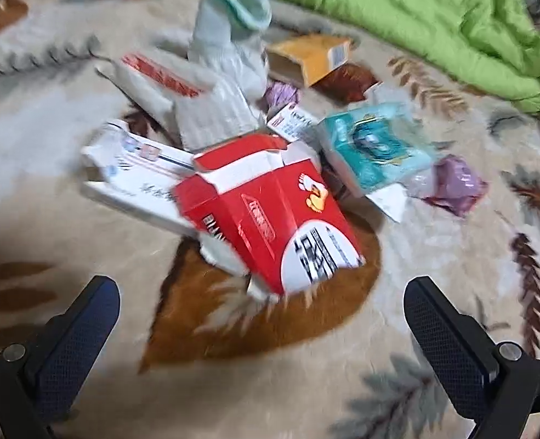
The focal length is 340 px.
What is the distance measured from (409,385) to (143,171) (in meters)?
0.200

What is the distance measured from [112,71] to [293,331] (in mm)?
220

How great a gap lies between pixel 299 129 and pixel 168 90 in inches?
3.63

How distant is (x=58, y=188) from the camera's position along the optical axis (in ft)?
0.539

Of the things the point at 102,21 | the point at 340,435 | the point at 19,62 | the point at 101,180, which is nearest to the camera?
the point at 340,435

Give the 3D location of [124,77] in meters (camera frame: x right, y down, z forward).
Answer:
(-0.105, -0.100, 0.211)

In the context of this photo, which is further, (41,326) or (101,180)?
(101,180)

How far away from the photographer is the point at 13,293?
126 mm

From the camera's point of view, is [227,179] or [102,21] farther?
[102,21]

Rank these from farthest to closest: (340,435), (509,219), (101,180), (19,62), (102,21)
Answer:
(509,219) > (102,21) > (19,62) > (101,180) > (340,435)

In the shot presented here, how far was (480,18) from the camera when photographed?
0.502 metres

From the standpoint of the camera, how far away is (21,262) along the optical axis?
0.135 meters

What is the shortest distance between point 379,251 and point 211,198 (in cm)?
12.3

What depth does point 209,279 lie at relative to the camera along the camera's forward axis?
17.2 cm

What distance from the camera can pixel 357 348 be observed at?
17.8 centimetres

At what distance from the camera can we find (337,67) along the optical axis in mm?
299

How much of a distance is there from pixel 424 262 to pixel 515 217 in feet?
0.627

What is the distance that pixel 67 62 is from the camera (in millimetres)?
213

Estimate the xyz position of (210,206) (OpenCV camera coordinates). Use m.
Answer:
(-0.029, -0.006, 0.164)

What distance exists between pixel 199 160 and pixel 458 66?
527 millimetres

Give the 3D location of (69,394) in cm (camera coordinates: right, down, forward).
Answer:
(-5.2, 4.8, 6.9)

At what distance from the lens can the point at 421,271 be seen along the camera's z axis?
0.226 m

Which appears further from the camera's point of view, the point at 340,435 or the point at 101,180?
the point at 101,180
